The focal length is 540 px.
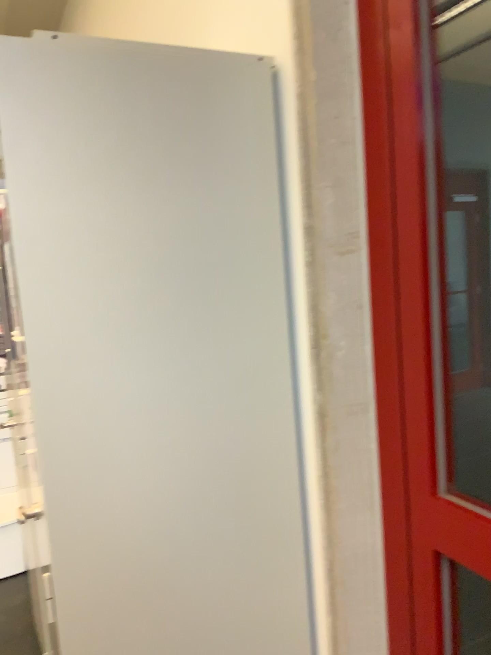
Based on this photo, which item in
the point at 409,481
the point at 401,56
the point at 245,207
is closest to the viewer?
the point at 401,56

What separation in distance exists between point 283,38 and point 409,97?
1.16 ft

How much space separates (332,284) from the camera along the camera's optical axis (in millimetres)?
1005

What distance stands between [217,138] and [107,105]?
0.67 feet

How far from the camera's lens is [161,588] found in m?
1.01

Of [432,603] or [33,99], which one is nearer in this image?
[33,99]

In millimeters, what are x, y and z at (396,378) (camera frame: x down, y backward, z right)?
(104, -965, 271)

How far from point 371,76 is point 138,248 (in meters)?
0.51

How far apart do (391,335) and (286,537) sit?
485mm

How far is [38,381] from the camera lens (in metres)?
0.93

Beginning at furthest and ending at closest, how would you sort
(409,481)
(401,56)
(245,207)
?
(245,207) > (409,481) > (401,56)

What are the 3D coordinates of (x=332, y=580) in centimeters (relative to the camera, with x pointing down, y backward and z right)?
(52, -108, 18)

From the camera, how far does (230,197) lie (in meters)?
1.03

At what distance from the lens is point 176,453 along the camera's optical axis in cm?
101

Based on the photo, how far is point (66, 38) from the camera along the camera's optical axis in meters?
0.91

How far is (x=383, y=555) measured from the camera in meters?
1.03

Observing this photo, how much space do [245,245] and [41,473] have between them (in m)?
0.55

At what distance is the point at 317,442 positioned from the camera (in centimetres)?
110

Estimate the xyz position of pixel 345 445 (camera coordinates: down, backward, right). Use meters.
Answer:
(0.24, -1.04, 0.19)

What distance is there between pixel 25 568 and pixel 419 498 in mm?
2544

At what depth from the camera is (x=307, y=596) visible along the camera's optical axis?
46.2 inches

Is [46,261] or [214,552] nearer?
[46,261]
